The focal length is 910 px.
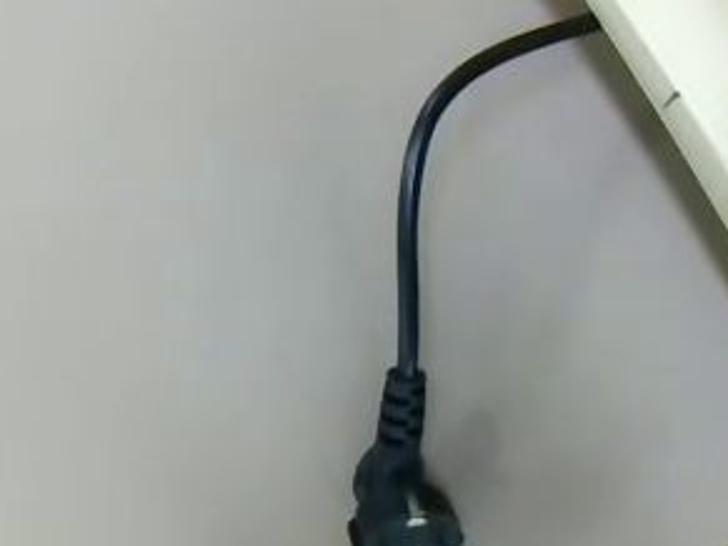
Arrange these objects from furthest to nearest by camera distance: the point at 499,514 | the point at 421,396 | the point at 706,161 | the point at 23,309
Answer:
the point at 23,309
the point at 499,514
the point at 421,396
the point at 706,161

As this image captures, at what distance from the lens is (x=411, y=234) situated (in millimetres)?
281

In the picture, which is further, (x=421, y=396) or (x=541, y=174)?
(x=541, y=174)

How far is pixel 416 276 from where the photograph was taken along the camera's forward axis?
28.1 centimetres

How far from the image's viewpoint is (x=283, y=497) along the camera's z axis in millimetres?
305

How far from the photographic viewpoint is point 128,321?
31.6 centimetres

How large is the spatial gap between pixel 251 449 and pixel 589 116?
16.6 centimetres

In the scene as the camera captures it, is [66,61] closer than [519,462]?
No

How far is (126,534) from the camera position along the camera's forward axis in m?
0.31

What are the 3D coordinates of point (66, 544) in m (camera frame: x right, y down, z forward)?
(-0.110, 0.096, 0.309)

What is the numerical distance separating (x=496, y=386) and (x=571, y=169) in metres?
0.08

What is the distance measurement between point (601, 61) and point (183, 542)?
22.6 centimetres

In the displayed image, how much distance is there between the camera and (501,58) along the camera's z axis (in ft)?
0.89

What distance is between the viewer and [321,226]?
0.31 meters

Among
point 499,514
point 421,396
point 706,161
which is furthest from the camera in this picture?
point 499,514

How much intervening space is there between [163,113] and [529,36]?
13.4 centimetres

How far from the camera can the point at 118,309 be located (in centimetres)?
31.7

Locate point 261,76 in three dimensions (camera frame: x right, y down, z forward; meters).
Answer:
(-0.037, -0.071, 0.322)

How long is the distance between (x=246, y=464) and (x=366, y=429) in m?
0.04

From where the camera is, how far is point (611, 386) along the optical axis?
11.83 inches

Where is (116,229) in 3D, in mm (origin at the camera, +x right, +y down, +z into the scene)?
(-89, -17, 320)

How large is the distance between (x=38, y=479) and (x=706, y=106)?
25.7 centimetres
